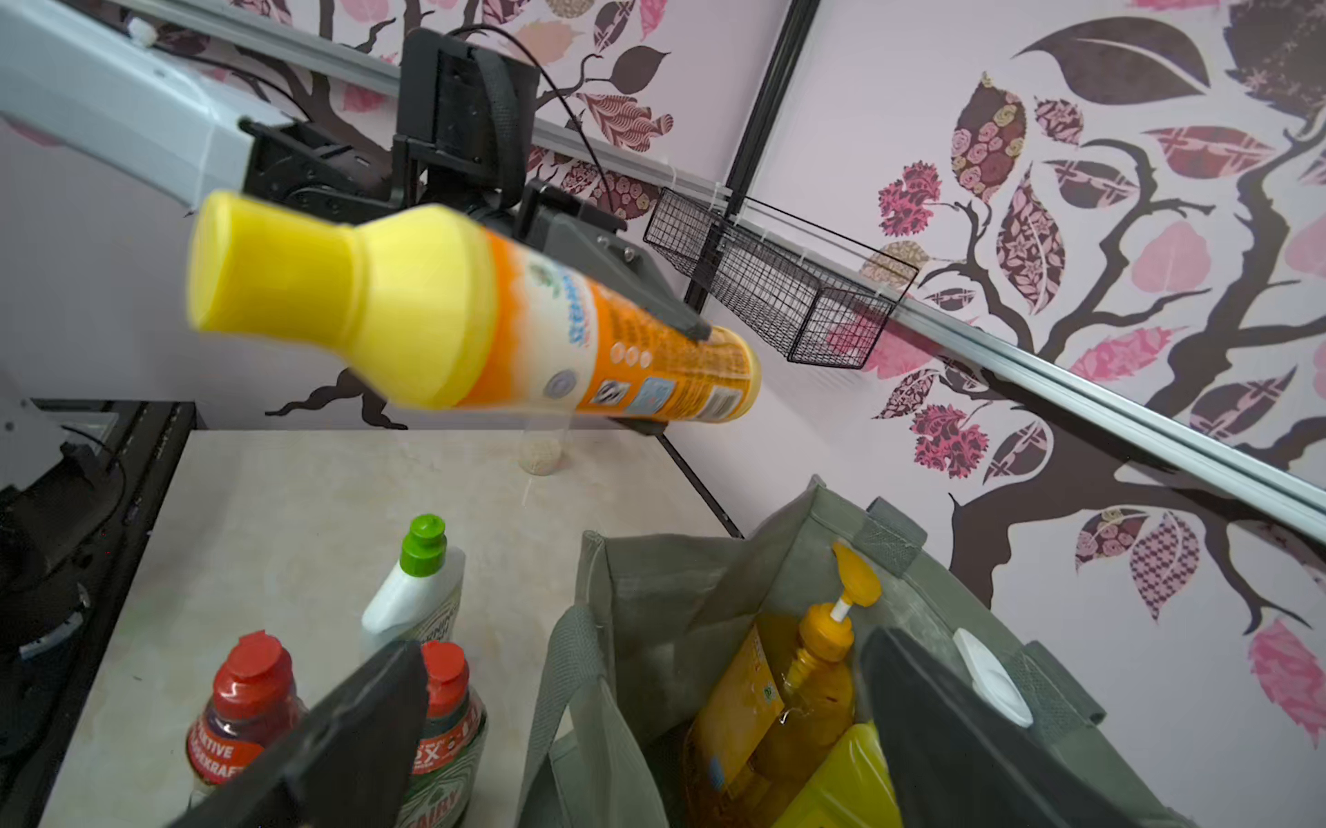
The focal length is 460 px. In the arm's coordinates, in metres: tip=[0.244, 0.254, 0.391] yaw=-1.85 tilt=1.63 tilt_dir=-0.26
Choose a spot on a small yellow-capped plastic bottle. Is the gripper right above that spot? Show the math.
Small yellow-capped plastic bottle: at (453, 317)
Where the gripper would land: below the image
Gap right in the image ≈ -0.065 m
Gap up in the image ≈ 0.044 m
Image right, in the arm's axes = (cos(yaw), sin(yaw)) = (cos(-1.85), sin(-1.85)) = (-0.276, -0.961)
Image up, in the arm's axes = (-sin(yaw), cos(yaw)) = (0.961, -0.276)
Move = gap right × image right + gap up × image up = -0.065 × (-0.276, -0.961) + 0.044 × (0.961, -0.276) = (0.060, 0.050) m
Target = tip + move = (0.244, 0.254) + (0.060, 0.050) = (0.304, 0.304) m
Distance to move = √(0.060² + 0.050²) = 0.078 m
Lined up (within 0.02 m)? 0.078 ≥ 0.02, so no
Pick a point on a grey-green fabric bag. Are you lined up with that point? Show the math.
Grey-green fabric bag: at (670, 593)
Where the gripper would land: below the image
Gap right in the image ≈ 0.070 m
Gap up in the image ≈ 0.180 m
Image right, in the arm's axes = (cos(yaw), sin(yaw)) = (cos(-1.85), sin(-1.85)) = (-0.276, -0.961)
Image up, in the arm's axes = (-sin(yaw), cos(yaw)) = (0.961, -0.276)
Move = gap right × image right + gap up × image up = 0.070 × (-0.276, -0.961) + 0.180 × (0.961, -0.276) = (0.154, -0.117) m
Target = tip + move = (0.244, 0.254) + (0.154, -0.117) = (0.398, 0.137) m
Distance to move = √(0.154² + (-0.117)²) = 0.193 m
Lined up (within 0.02 m)? 0.193 ≥ 0.02, so no
